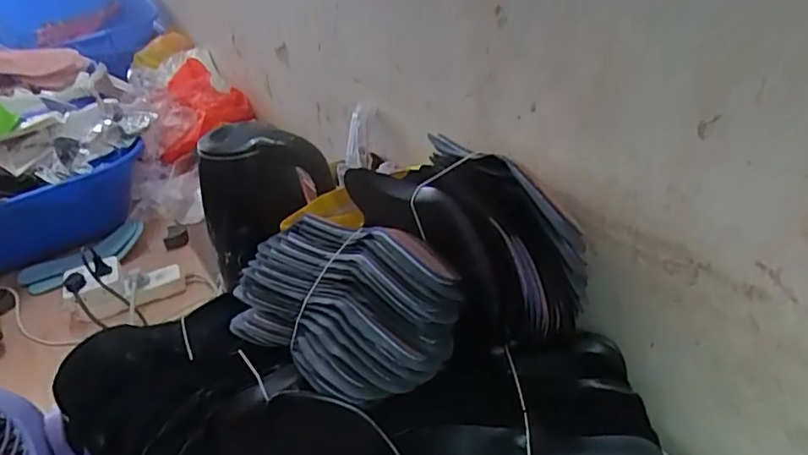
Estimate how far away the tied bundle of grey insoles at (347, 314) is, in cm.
62.0
